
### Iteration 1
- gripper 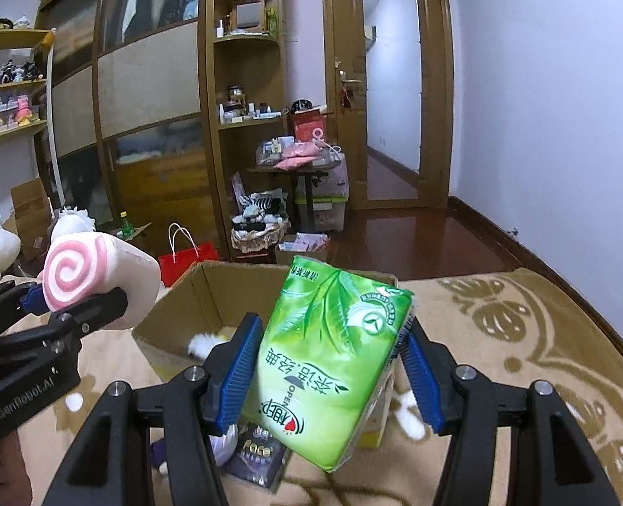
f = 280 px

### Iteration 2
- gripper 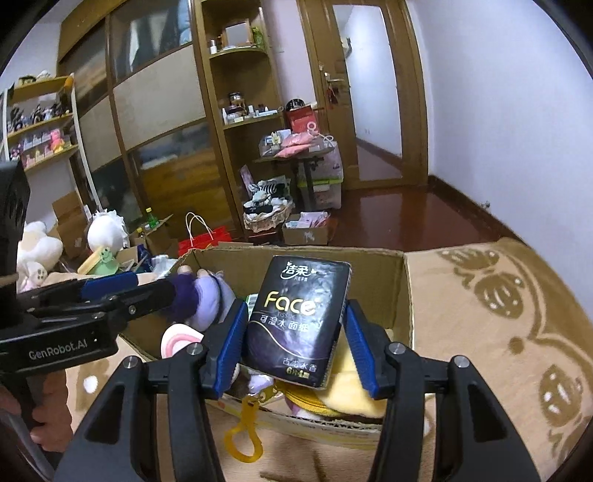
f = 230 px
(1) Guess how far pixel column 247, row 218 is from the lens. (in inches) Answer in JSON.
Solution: {"value_in": 48.5}
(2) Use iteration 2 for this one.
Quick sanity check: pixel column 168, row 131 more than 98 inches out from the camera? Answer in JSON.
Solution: {"value": false}
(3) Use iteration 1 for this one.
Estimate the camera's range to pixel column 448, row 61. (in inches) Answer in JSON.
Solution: {"value_in": 58.4}
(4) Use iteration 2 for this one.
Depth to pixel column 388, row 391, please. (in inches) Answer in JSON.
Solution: {"value_in": 2.4}
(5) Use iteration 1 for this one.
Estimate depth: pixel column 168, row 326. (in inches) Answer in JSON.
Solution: {"value_in": 11.2}
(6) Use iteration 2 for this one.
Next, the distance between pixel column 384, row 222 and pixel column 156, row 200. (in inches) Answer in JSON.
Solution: {"value_in": 61.5}
